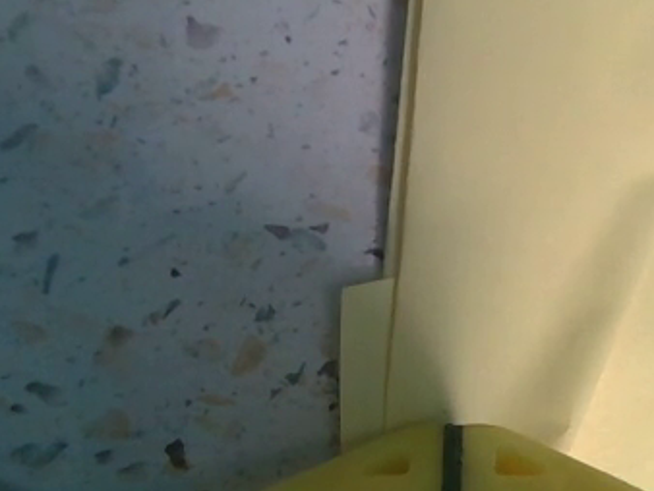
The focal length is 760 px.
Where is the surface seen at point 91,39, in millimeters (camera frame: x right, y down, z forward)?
(-21, -18, 69)

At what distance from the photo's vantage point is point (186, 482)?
0.084 metres

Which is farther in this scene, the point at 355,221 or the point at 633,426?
the point at 633,426

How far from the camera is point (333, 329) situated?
0.085 m

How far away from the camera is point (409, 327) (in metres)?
0.087

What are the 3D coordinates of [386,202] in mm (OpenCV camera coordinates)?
(7, -5, 83)

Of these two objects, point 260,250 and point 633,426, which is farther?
point 633,426

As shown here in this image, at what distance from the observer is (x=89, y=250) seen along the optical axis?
7.4 centimetres

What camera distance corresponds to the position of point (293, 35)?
0.075 m

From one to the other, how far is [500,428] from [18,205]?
0.056m

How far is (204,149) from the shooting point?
75mm

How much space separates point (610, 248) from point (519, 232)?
0.051 ft

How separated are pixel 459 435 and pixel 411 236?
2.3 cm

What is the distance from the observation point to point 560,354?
9.6 cm

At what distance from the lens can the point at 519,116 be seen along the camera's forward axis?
84 mm

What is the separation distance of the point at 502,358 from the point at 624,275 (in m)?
0.021

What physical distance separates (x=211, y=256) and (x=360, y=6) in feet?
0.097

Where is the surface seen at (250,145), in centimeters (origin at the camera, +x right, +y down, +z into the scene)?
(-0.7, -1.0, 7.6)

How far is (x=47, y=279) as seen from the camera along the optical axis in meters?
0.073

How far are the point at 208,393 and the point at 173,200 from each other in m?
0.021
